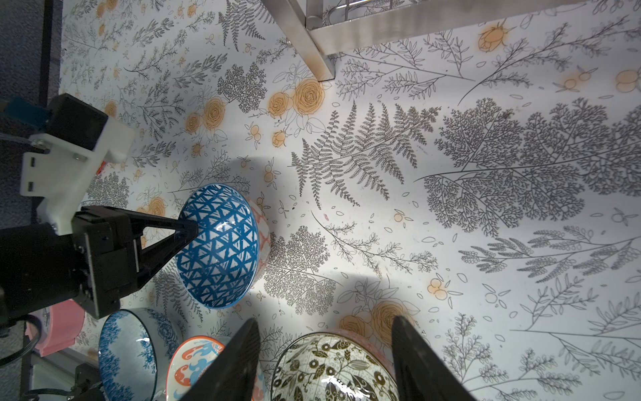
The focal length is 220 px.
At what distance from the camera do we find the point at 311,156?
0.25 meters

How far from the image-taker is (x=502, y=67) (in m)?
0.19

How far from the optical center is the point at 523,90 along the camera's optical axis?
0.601 feet

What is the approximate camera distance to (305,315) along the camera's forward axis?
247mm

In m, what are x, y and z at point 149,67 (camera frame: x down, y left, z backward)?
(-0.208, 0.289, -0.371)

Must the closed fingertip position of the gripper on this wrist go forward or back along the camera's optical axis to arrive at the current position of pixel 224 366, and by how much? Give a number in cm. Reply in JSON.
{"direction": "back", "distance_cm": 2.6}

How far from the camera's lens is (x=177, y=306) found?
0.32 metres

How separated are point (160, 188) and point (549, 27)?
47.8cm

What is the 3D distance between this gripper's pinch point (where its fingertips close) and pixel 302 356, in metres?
0.15

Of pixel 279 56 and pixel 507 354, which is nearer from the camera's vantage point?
pixel 507 354

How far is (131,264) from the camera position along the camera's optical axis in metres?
0.18

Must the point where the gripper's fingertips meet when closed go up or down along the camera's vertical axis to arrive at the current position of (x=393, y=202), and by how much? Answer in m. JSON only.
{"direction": "up", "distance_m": 0.050}

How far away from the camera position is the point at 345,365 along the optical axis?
22.0 cm

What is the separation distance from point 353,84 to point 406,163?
0.10 metres

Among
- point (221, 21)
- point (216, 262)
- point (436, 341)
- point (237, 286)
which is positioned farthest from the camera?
point (221, 21)

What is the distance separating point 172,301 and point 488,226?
1.320ft

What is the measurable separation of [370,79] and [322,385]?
11.48 inches

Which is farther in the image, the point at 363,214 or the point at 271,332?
the point at 271,332

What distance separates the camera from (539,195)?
17.6cm

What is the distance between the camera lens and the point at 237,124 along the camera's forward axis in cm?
29.6

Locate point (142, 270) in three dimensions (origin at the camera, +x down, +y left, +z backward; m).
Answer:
(0.054, 0.156, -0.192)

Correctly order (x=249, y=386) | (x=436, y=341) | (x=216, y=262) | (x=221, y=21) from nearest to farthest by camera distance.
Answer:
1. (x=249, y=386)
2. (x=436, y=341)
3. (x=216, y=262)
4. (x=221, y=21)

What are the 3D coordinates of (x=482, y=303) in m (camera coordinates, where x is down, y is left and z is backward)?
(0.079, -0.133, -0.187)

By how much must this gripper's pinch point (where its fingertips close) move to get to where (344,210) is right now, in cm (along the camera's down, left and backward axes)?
(-4.2, -2.2, -14.0)

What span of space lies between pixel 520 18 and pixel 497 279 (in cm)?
20.3

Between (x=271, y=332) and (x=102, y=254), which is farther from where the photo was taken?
(x=271, y=332)

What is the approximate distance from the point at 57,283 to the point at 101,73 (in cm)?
45.1
